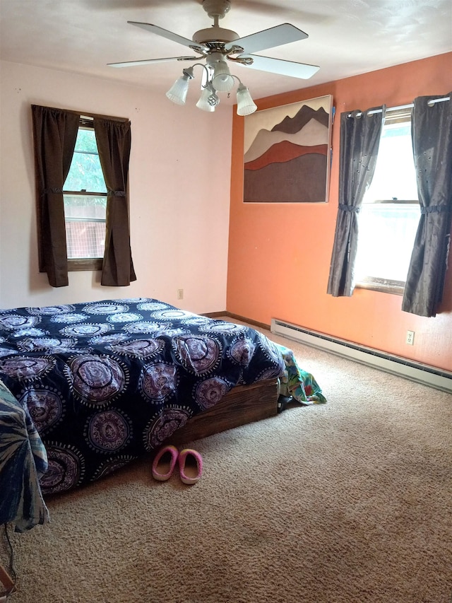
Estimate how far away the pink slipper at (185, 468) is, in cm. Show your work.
Edge pixels: (190, 448), (190, 485)
Real size parallel to the image plane ≈ 18.1 cm
Size in pixels = 485 - 448 = 37 px
Focal length ≈ 460 px
Distance from the camera = focal length · real size / size in pixels = 460 · 18.1 / 37 = 225.0 cm
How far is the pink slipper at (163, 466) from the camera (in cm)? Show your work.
Edge pixels: (170, 445), (157, 482)
Real size parallel to the image plane ≈ 18.9 cm
Size in pixels = √((170 - 157)² + (482 - 445)²) = 39 px
Distance from the camera = focal length · real size / size in pixels = 460 · 18.9 / 39 = 222.9 cm
